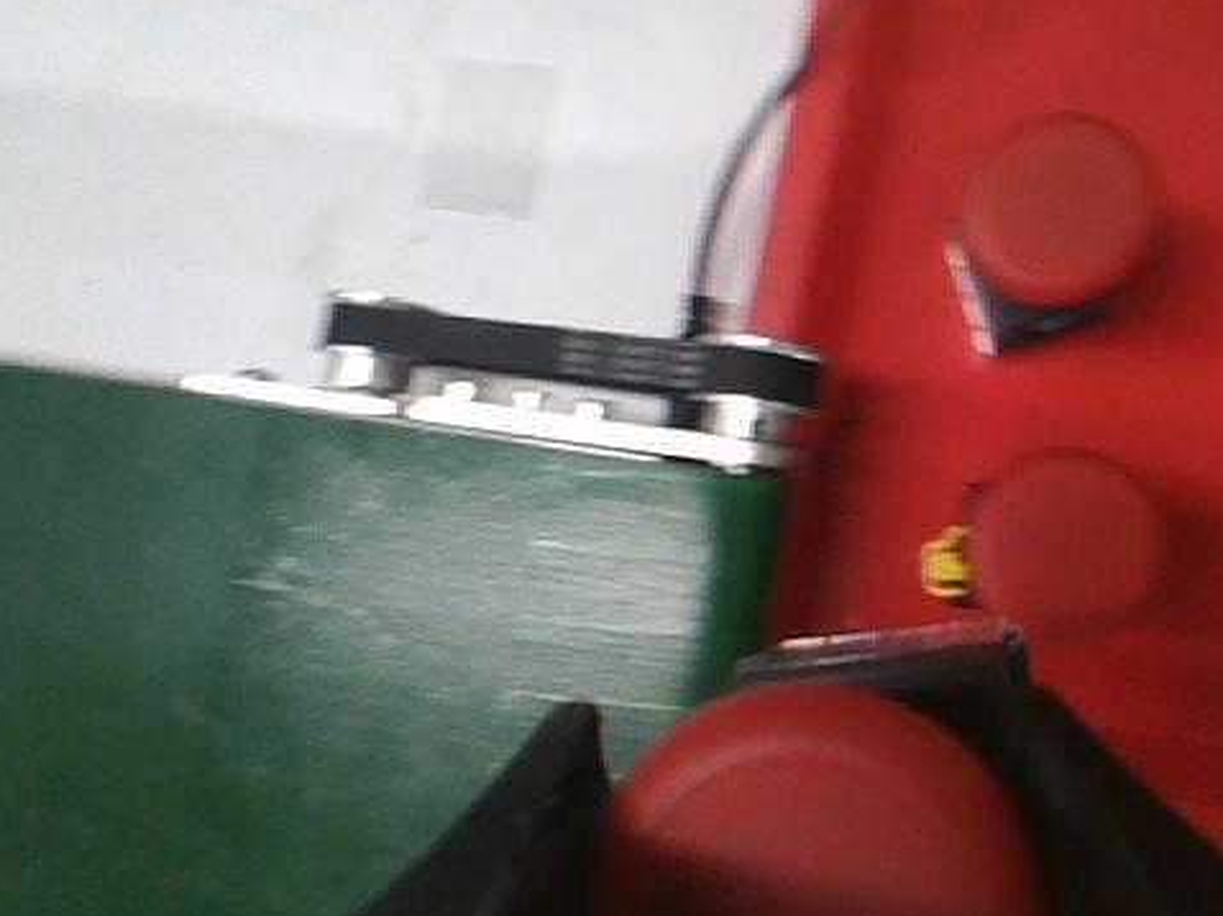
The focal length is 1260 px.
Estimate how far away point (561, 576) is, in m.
0.252
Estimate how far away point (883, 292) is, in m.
0.319
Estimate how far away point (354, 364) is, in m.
0.287
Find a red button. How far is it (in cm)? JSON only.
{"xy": [825, 909], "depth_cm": 9.1}
